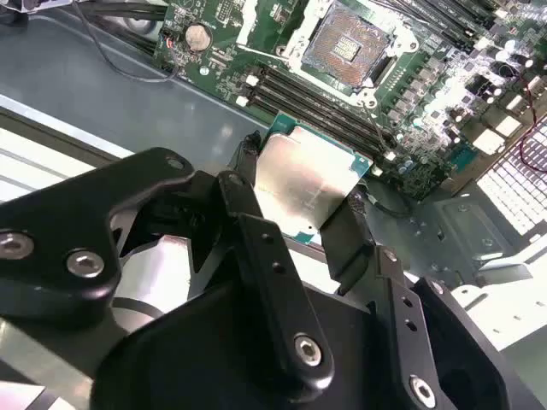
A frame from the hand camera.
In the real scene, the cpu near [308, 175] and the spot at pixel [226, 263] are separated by 6.9 cm, point to point.
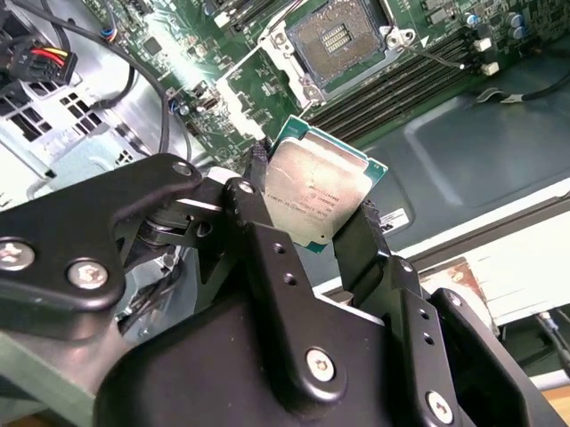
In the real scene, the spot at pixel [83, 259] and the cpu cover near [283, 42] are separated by 24.2 cm, point to point.
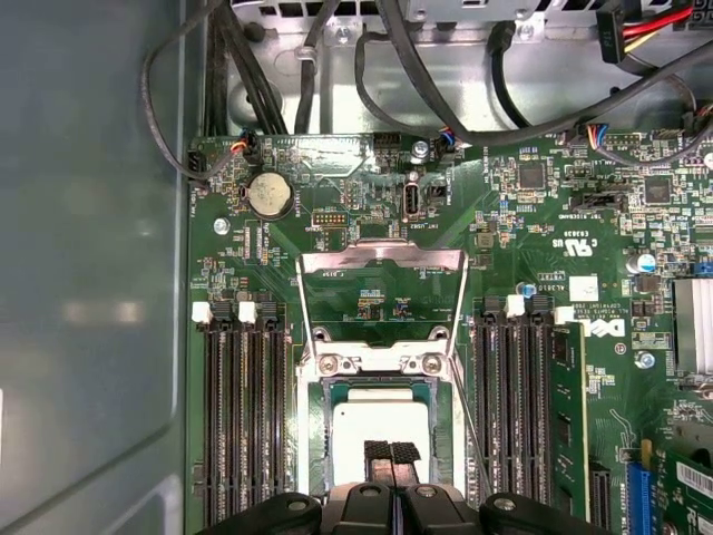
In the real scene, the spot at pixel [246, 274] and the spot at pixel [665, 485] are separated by 19.8 cm, point to point.
